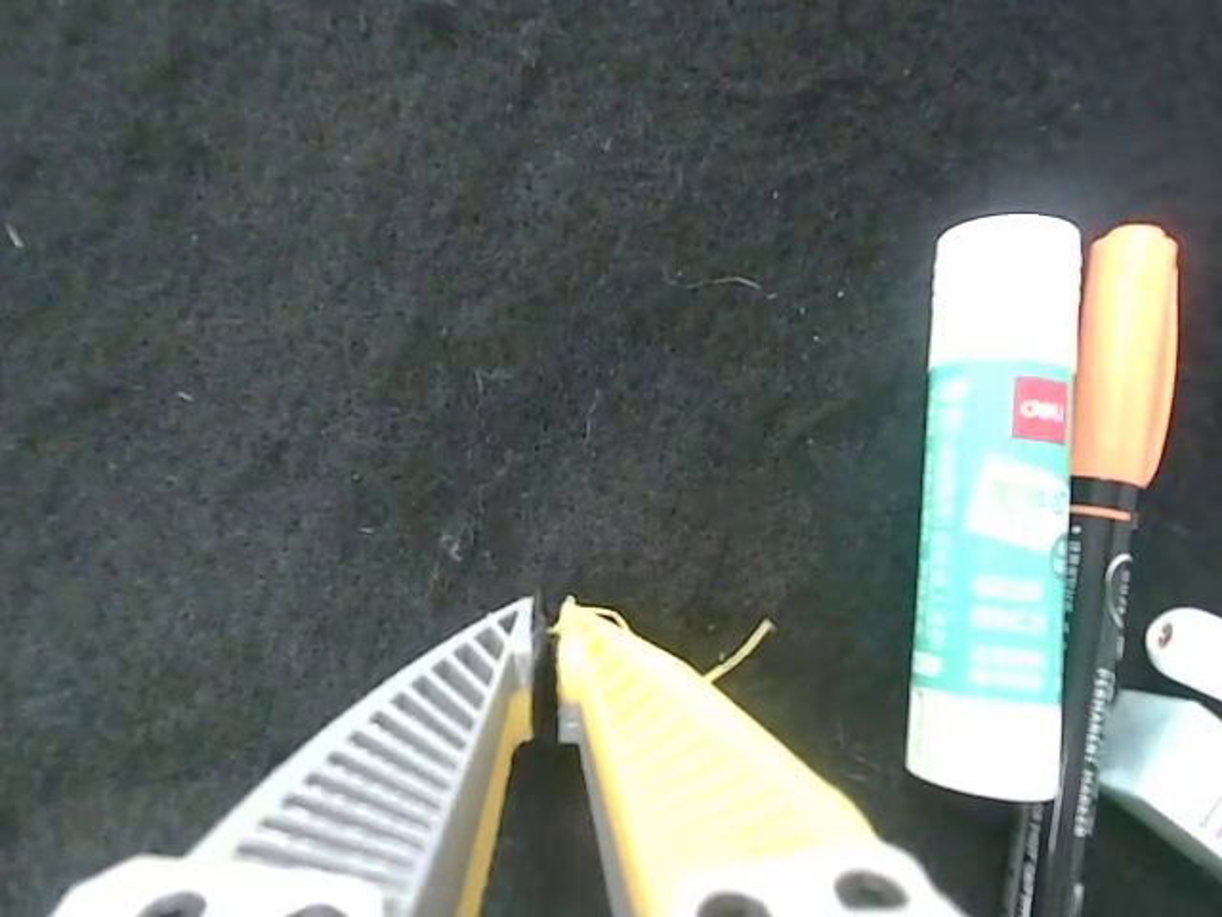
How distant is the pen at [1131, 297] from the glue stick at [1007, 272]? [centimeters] 2.3
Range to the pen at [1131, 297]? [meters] 0.133
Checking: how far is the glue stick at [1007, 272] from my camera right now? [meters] 0.126
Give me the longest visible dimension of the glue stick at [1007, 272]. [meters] 0.081
